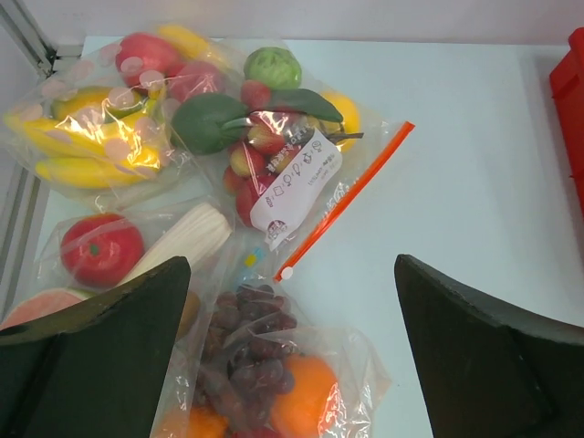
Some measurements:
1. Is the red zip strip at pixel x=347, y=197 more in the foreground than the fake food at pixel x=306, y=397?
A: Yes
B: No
B
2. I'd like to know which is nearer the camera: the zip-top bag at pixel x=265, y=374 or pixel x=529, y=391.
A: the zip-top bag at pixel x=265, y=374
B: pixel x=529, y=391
B
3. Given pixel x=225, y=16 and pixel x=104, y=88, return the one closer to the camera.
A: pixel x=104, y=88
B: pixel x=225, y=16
A
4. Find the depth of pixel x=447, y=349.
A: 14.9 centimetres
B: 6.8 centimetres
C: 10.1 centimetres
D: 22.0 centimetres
C
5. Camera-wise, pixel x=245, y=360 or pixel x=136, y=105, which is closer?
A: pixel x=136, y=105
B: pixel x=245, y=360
B
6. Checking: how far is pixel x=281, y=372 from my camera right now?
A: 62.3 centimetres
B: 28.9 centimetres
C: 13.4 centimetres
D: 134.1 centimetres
B
